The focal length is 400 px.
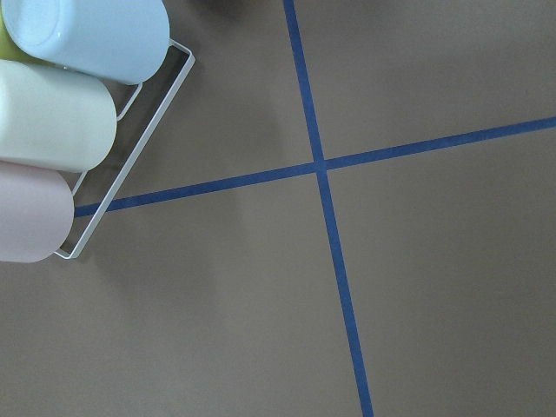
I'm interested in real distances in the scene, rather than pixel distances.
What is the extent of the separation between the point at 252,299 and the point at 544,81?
0.346m

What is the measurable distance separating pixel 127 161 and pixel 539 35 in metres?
0.411

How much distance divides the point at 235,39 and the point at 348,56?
0.362 feet

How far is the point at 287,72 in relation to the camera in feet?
1.277

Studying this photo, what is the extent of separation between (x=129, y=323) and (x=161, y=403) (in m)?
0.081

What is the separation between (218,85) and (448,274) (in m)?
0.283

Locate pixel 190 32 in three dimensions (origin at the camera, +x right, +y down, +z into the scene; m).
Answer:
(-0.086, -0.174, 0.394)

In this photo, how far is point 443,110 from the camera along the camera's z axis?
0.384 metres

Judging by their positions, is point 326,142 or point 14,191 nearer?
point 14,191

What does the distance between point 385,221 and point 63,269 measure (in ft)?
1.018

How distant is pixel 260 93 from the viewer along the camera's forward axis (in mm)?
389

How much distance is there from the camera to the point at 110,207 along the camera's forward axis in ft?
1.276

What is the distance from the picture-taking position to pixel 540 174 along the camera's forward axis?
37.9 centimetres

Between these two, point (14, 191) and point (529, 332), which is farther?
point (529, 332)

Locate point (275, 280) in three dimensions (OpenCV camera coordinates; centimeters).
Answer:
(-0.2, 6.5, 38.2)

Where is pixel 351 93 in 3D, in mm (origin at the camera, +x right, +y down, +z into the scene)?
(70, -113, 387)

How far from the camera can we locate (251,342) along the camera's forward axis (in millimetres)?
380

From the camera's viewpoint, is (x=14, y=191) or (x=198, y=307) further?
(x=198, y=307)

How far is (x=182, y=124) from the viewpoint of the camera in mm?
390

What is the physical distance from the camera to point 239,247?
38.4cm

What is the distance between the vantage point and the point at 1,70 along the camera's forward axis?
0.239 metres
